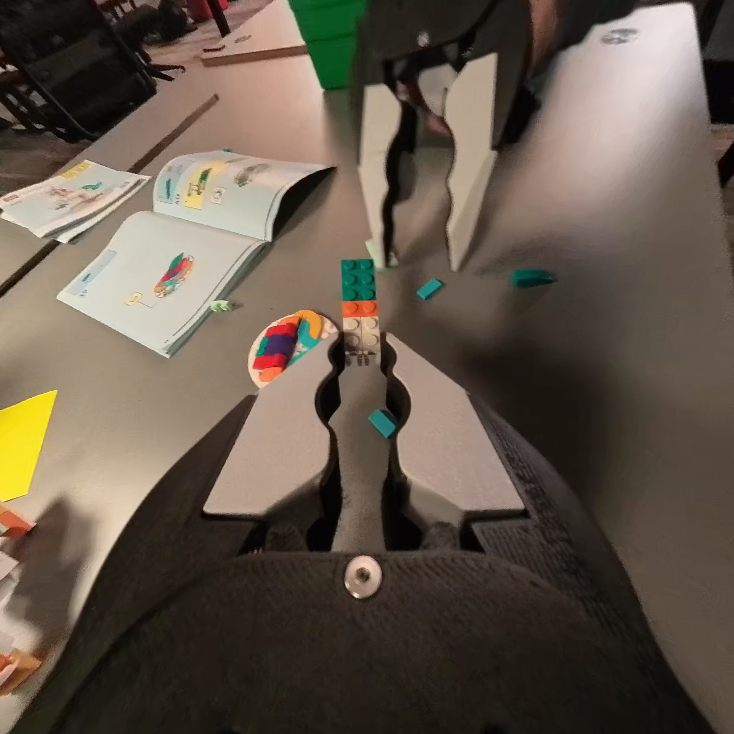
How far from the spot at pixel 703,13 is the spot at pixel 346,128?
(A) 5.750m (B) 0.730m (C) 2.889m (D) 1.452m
B
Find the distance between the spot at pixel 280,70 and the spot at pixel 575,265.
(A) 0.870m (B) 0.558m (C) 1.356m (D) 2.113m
B
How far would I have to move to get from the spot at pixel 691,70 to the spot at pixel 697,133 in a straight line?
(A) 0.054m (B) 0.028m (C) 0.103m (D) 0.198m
C
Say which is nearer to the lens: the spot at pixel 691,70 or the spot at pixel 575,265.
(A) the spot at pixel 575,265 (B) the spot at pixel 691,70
A
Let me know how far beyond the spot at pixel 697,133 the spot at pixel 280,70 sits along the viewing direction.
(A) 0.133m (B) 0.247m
B
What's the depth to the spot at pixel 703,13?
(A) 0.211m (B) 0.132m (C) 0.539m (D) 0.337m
C
